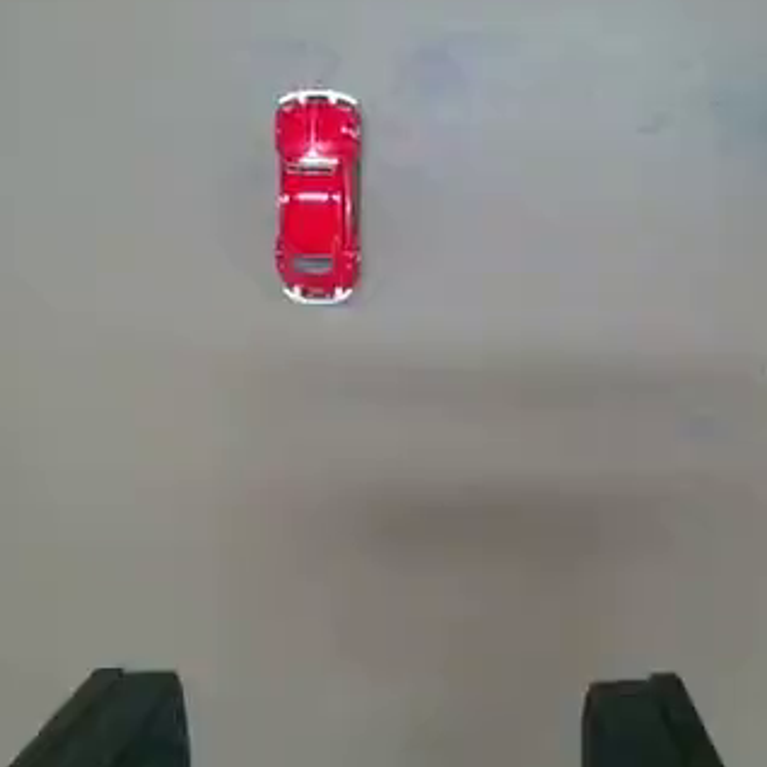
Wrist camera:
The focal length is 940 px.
The distance from the camera to the red toy car is 49.9 cm.
The true width of the red toy car is 4.1 cm.
In real life, the red toy car is about 11.6 cm long.
